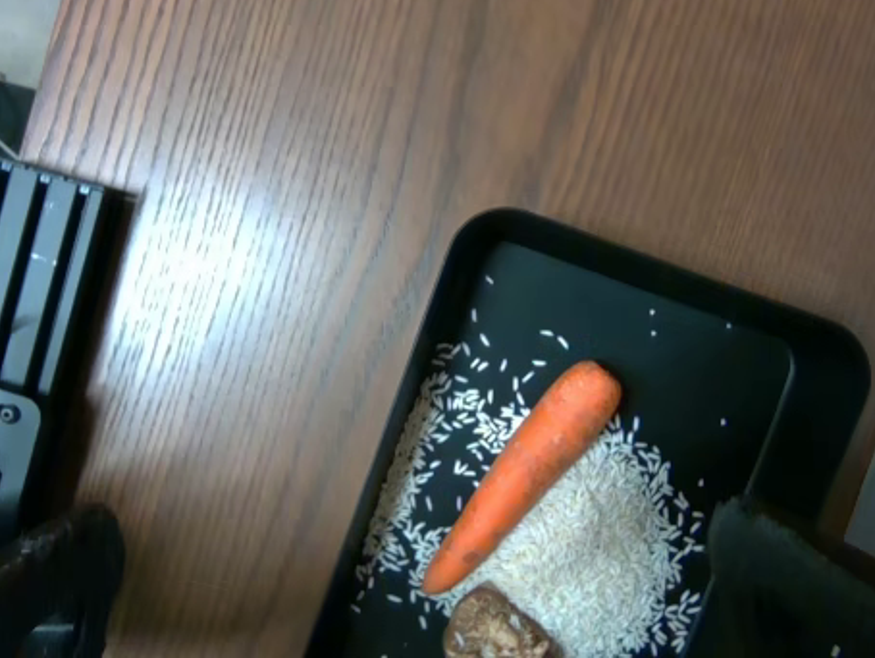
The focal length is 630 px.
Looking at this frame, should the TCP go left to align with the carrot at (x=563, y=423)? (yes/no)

No.

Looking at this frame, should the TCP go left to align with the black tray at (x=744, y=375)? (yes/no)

No.

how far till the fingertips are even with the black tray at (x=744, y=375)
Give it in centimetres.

Still 18.4 cm.

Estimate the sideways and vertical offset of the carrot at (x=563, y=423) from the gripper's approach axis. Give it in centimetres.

To center the carrot at (x=563, y=423) on the tool axis, the gripper moves 6.5 cm to the right and 9.4 cm down.

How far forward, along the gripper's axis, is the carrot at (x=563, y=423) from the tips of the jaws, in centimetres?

Around 15.6 cm to go.

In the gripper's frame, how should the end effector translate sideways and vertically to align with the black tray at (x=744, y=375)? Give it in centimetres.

Shift 15.8 cm to the right and 8.6 cm down.

